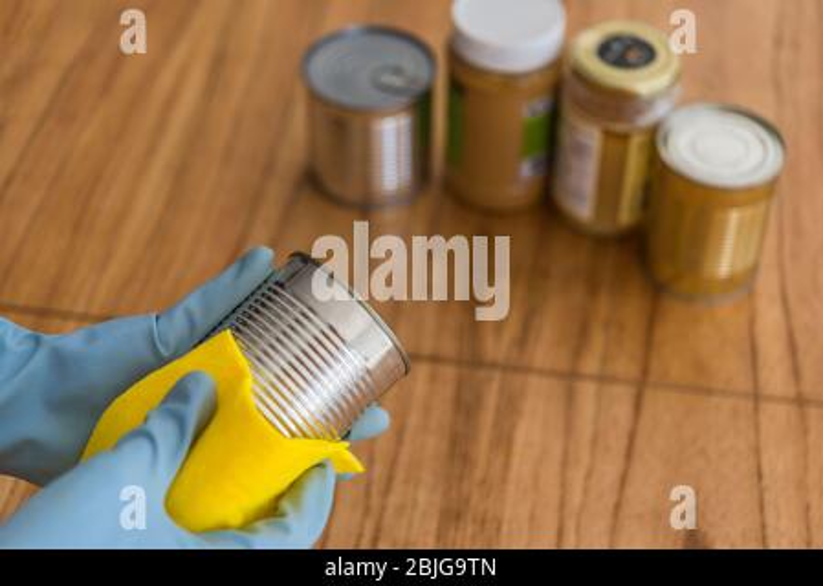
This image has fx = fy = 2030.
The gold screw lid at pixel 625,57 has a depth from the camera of 119.5 cm.
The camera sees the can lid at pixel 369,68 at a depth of 124.6 cm.
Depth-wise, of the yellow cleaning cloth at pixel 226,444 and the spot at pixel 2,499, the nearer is the yellow cleaning cloth at pixel 226,444.
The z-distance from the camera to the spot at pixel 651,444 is 114.5 cm.
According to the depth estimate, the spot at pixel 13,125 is 131.2 cm from the camera.
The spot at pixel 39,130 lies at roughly 131.0 cm from the camera.
